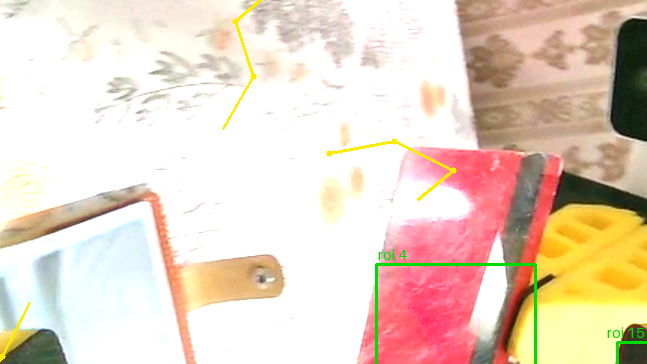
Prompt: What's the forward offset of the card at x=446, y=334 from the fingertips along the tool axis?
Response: Approx. 0.023 meters.

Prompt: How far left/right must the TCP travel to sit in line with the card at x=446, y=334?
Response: 0.023 meters to the right.

